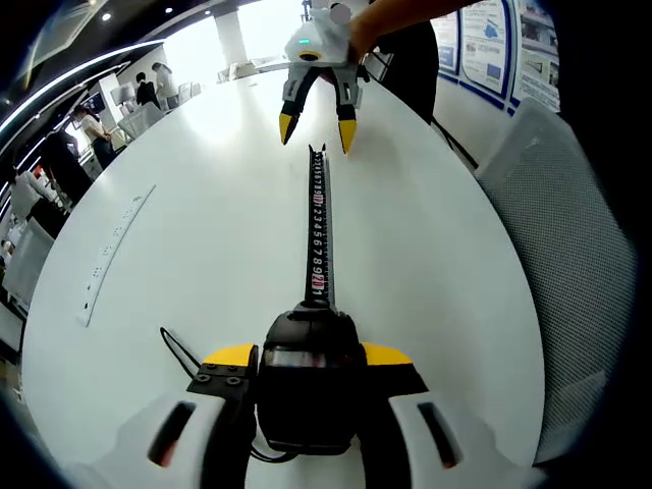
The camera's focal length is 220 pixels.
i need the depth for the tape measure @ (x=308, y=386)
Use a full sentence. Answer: In this image, the depth of the tape measure @ (x=308, y=386) is roughly 7.0 cm.
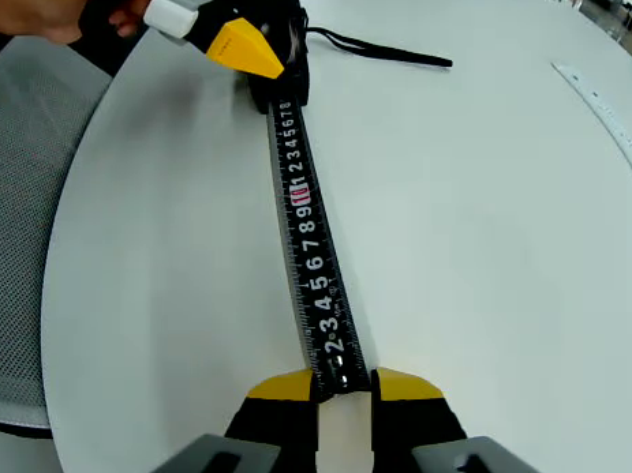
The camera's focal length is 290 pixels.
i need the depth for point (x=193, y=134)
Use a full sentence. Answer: In this image, the depth of point (x=193, y=134) is roughly 20.6 cm.
